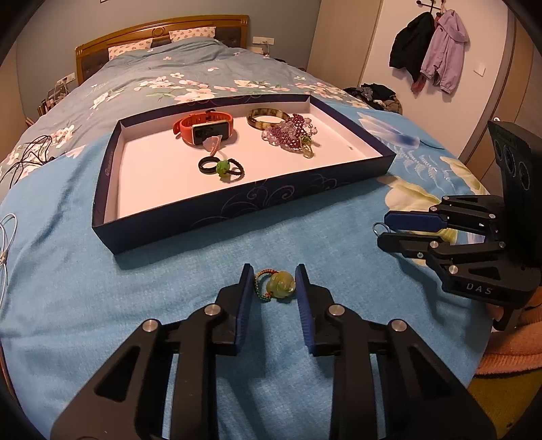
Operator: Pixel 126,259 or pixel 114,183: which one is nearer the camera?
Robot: pixel 126,259
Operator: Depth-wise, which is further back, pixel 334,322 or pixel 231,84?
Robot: pixel 231,84
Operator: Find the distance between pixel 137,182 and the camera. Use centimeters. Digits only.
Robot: 16.5
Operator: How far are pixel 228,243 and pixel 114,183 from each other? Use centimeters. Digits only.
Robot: 12.8
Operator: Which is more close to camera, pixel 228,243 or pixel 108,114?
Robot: pixel 228,243
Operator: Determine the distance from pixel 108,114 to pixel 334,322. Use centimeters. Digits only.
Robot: 60.3
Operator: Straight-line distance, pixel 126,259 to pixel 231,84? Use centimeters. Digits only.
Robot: 79.7
